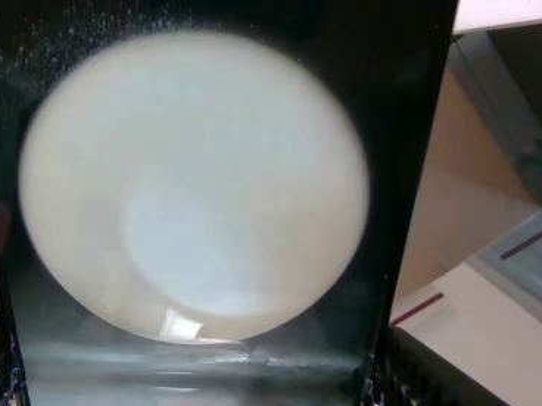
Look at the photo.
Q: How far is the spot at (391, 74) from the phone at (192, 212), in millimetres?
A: 36 millimetres
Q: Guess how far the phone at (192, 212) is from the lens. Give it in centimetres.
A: 7.6 centimetres
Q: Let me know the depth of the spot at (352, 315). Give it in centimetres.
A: 9.0 centimetres
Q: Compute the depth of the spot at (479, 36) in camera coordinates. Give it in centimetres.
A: 91.8 centimetres
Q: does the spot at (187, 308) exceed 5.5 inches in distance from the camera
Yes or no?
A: no
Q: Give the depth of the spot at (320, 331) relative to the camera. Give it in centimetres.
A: 9.1 centimetres
